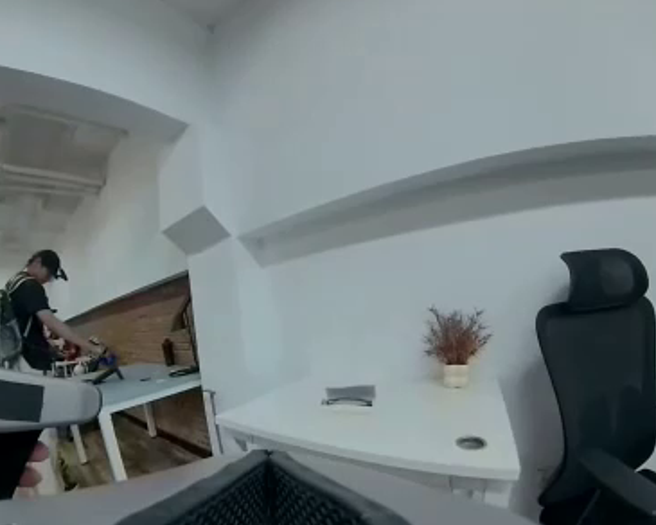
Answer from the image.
1. What's the distance to point x=416, y=392 from the camera position?
~2.7 ft
2. i need the depth for point x=166, y=436
~5.9 ft
3. What distance is point x=257, y=313 from the camera at?
~4.3 ft
4. What's the z-distance of point x=410, y=132 from the camera?
~3.1 ft
5. Estimate how far from the lens point x=105, y=151 is.
~7.8 ft
6. Estimate depth: point x=511, y=315.
~2.9 ft
7. Quick one: depth of point x=126, y=189?
~6.9 ft
